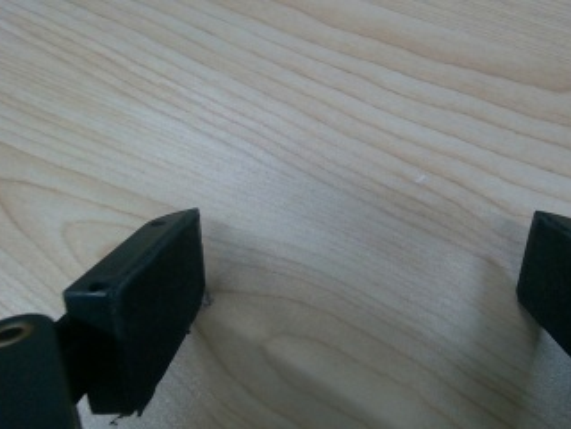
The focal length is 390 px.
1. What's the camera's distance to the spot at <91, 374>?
That's 0.065 m.
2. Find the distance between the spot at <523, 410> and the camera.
Maybe 0.085 m.
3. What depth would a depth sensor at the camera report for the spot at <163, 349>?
About 0.074 m.
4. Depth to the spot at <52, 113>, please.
The camera is 0.138 m from the spot at <52, 113>.
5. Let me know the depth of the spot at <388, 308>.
It's 0.099 m away.
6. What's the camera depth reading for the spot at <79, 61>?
0.149 m from the camera.
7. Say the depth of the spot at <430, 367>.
Looks like 0.091 m.
